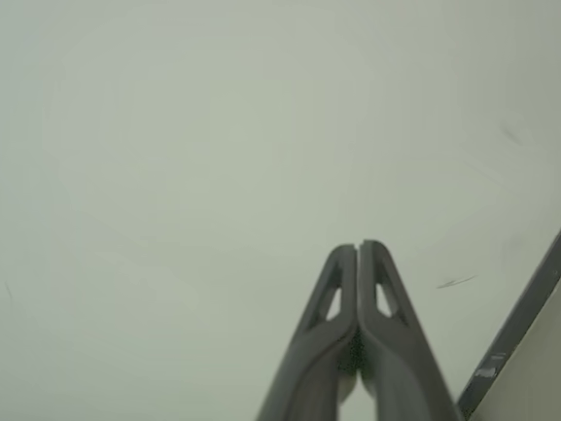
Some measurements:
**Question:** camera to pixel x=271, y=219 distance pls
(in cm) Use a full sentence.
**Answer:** From where the picture was taken, pixel x=271, y=219 is about 68.7 cm away.

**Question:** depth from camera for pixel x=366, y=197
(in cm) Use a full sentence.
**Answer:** The camera sees pixel x=366, y=197 at a depth of 66.0 cm.

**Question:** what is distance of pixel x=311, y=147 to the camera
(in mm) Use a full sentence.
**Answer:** Measured from the camera, pixel x=311, y=147 is 616 mm away.

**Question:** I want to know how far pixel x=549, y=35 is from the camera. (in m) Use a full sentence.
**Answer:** From where the picture was taken, pixel x=549, y=35 is about 0.521 m away.

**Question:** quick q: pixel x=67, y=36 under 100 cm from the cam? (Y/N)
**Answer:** Y

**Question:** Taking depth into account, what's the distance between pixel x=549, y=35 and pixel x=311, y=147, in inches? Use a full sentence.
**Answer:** The estimated distance from pixel x=311, y=147 to pixel x=549, y=35 is 12.0 in.

